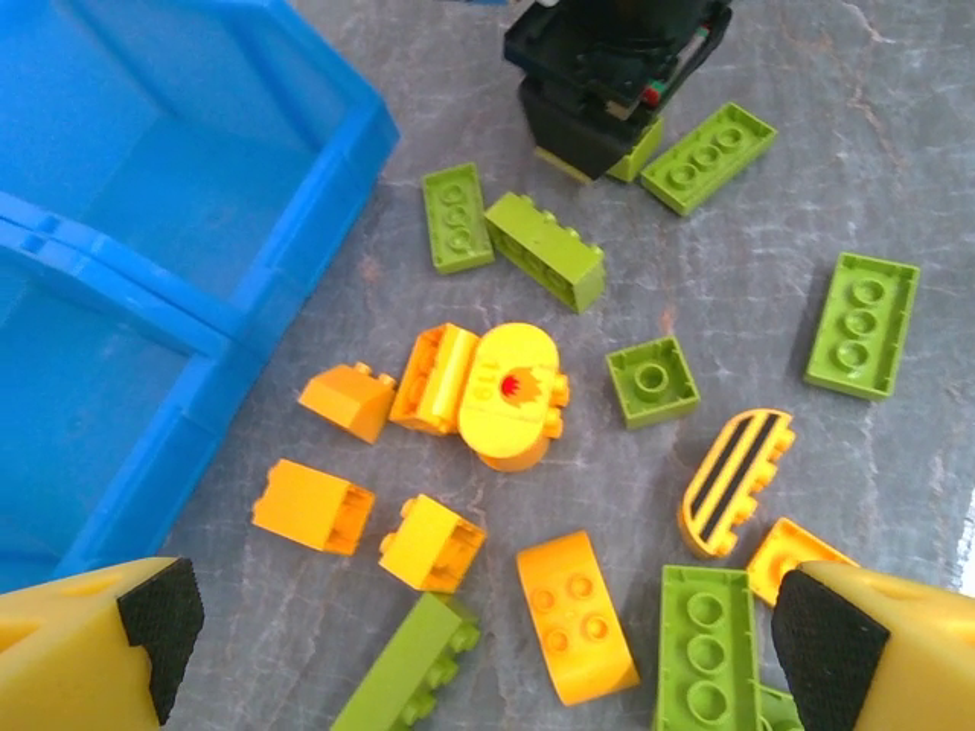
Input: Suppose a camera move to centre the green brick located at (864, 320) is too small. Which side of centre will the green brick located at (864, 320) still be on, left or right?
Output: right
Input: A hand reaching in from which edge of the photo is more likely to knock the green brick located at (864, 320), right or left?
Output: right
Input: In a top-to-bottom list of what's in the photo, would the green brick located at (864, 320) be placed after the small orange lego located at (587, 655)?
Output: no
